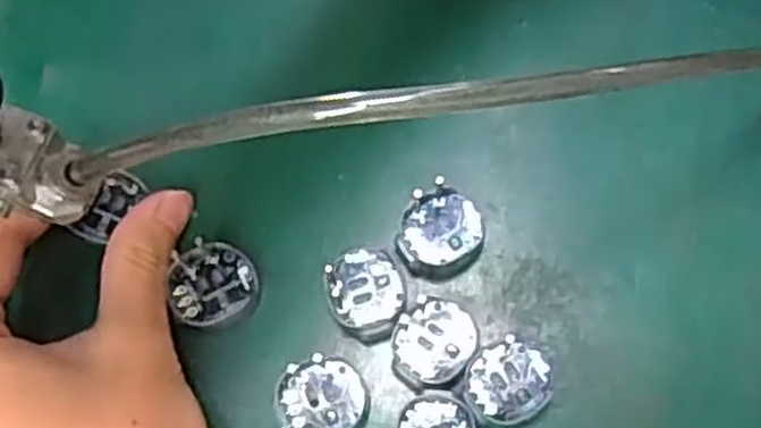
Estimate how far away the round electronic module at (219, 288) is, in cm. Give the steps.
Edges: (168, 282), (259, 282)
True size ≈ 2.9 cm
Size in the image = 259 − 168 = 91 px
Focal length ≈ 890 px
Depth = focal length × true size ÷ size in the image = 890 × 2.9 ÷ 91 = 28.4 cm
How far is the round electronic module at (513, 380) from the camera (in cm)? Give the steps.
Edges: (508, 333), (508, 426)
True size ≈ 2.9 cm
Size in the image = 426 − 333 = 93 px
Depth = focal length × true size ÷ size in the image = 890 × 2.9 ÷ 93 = 27.8 cm
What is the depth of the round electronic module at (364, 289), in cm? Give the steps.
Edges: (364, 247), (364, 343)
True size ≈ 3.1 cm
Size in the image = 343 − 247 = 96 px
Depth = focal length × true size ÷ size in the image = 890 × 3.1 ÷ 96 = 28.7 cm
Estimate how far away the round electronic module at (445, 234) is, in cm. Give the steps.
Edges: (438, 175), (438, 280)
True size ≈ 3.4 cm
Size in the image = 280 − 175 = 105 px
Depth = focal length × true size ÷ size in the image = 890 × 3.4 ÷ 105 = 28.8 cm
